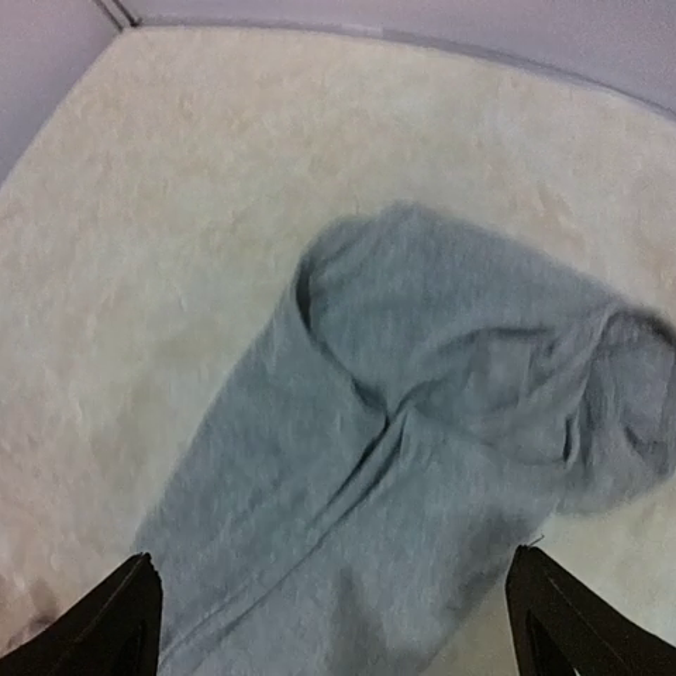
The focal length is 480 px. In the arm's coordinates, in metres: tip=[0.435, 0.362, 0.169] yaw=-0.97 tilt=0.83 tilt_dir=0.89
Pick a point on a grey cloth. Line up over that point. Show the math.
Grey cloth: pixel (441, 390)
Spot straight below the gripper: (424, 534)
Error right in the picture ≈ 0.014 m
Error up in the picture ≈ 0.077 m
Picture right, in the arm's axes = (cos(yaw), sin(yaw)) = (cos(-0.97), sin(-0.97)) = (0.565, -0.825)
Picture up, in the arm's axes = (-sin(yaw), cos(yaw)) = (0.825, 0.565)
Move = error right * picture right + error up * picture up = 0.014 * (0.565, -0.825) + 0.077 * (0.825, 0.565) = (0.071, 0.032) m
Target = tip + move = (0.435, 0.362) + (0.071, 0.032) = (0.506, 0.394) m
Distance to move = sqrt(0.071^2 + 0.032^2) = 0.078 m
Lined up to begin with (within 0.02 m)? 0.078 >= 0.02, so no
